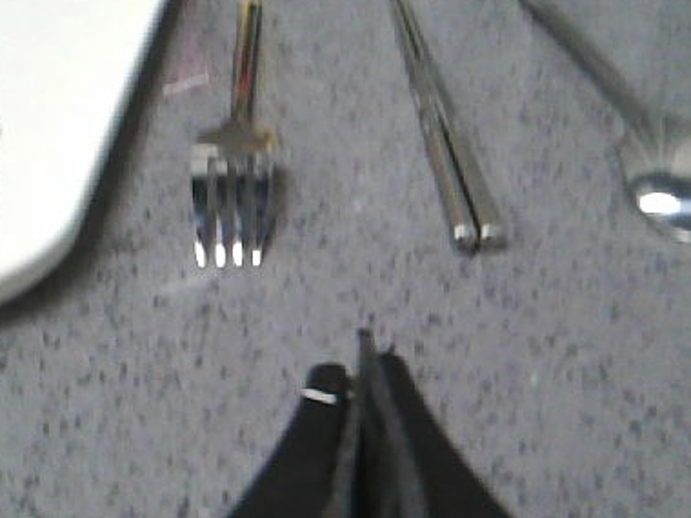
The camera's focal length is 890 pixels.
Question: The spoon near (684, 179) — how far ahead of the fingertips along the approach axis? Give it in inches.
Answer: 6.1 inches

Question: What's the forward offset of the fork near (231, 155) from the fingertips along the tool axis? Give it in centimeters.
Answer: 13.7 centimeters

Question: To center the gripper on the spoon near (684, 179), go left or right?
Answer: right

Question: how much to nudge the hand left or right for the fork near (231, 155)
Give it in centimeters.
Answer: 3.6 centimeters to the left

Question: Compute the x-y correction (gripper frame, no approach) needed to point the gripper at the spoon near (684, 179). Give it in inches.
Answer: 3.8 inches to the right and 0.9 inches down

